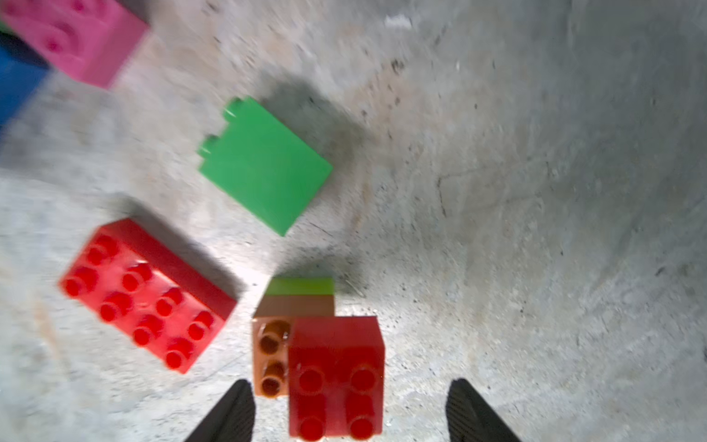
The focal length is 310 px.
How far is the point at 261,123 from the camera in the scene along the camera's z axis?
0.108 metres

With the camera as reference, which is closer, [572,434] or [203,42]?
[203,42]

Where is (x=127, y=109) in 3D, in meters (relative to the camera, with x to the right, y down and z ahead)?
(-0.099, -0.046, 0.132)

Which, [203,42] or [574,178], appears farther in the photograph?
[574,178]

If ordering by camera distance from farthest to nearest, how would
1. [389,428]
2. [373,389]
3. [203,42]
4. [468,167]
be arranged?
[389,428] → [468,167] → [203,42] → [373,389]

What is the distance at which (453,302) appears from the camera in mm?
164

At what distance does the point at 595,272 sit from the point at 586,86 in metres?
0.089

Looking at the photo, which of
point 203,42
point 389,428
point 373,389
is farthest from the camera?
point 389,428

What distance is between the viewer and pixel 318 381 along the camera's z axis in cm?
9.8

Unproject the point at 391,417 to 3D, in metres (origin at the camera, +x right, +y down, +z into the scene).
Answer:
(0.021, 0.102, 0.173)

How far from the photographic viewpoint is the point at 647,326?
7.01 inches

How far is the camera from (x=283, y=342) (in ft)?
0.375

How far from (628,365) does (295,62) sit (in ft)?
0.771

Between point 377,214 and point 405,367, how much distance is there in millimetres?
80

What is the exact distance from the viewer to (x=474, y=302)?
0.541 ft

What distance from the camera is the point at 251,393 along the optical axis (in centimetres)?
9.4

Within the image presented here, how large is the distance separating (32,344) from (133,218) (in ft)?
0.261

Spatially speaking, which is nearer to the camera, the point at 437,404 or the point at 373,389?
the point at 373,389

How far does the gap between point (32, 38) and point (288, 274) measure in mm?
129

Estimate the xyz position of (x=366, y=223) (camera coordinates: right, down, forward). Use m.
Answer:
(0.007, 0.001, 0.152)

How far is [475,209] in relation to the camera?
156mm

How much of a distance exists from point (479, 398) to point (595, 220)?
0.418 feet

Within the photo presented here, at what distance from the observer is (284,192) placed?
113 mm
